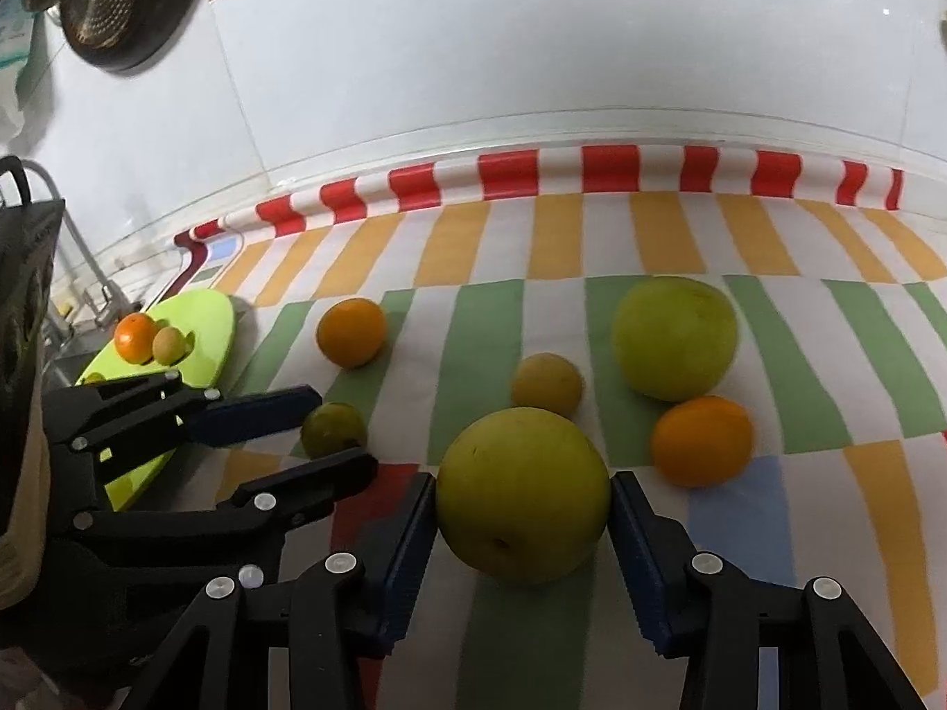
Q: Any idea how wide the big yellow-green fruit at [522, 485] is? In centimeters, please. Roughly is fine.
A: 5cm
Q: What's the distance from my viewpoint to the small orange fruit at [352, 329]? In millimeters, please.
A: 191mm
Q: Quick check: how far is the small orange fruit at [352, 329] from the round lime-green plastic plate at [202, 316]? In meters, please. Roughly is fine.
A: 0.16m
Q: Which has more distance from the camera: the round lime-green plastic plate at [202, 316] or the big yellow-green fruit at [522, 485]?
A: the round lime-green plastic plate
